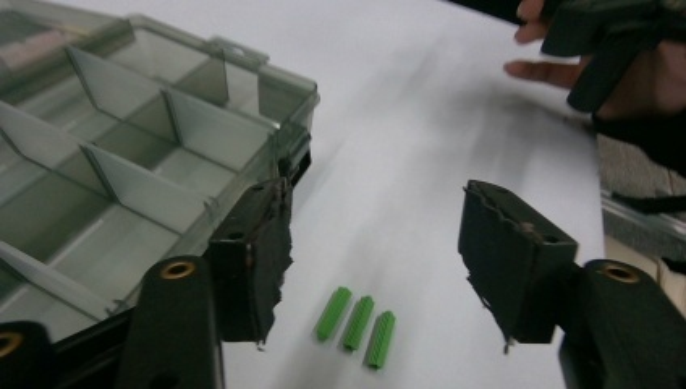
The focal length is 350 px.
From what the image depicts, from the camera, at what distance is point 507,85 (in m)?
0.310

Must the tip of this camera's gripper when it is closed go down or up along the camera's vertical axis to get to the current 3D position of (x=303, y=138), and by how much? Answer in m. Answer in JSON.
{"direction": "up", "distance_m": 0.038}

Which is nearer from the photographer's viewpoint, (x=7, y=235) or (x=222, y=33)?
(x=7, y=235)

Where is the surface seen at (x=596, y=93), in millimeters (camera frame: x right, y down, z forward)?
(177, -71, 244)

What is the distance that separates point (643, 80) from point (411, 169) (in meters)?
0.167

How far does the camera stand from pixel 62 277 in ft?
0.374

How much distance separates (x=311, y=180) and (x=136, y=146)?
0.306 feet

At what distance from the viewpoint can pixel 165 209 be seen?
16.2 centimetres

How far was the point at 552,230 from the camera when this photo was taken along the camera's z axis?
0.076m

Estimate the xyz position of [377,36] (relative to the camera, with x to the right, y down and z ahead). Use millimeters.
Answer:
(32, -148, 328)

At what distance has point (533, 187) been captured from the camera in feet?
0.772

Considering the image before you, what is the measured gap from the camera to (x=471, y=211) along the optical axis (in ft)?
0.320

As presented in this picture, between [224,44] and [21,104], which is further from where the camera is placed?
[224,44]

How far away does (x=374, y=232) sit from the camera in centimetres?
19.3

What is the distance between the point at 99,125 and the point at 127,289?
11.2cm

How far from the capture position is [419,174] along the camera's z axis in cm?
22.6

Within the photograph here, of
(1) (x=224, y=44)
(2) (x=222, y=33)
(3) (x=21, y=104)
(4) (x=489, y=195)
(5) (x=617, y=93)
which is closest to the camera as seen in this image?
(4) (x=489, y=195)

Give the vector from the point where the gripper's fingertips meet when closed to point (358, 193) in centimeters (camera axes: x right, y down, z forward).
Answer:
(-0.1, -0.8, 9.5)

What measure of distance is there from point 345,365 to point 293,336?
0.025 metres

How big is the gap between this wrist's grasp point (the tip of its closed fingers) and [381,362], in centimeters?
7.2

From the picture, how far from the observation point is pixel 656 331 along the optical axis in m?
0.055

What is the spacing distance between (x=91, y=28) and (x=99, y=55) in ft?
0.161

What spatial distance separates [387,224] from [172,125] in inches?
5.19

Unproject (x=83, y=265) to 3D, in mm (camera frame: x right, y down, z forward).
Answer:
(-117, 32, 158)

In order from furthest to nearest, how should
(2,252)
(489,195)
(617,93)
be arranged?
(617,93) → (2,252) → (489,195)

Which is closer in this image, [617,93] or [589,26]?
[589,26]

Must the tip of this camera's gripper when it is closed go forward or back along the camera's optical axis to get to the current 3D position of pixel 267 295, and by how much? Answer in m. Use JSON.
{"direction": "back", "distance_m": 0.031}
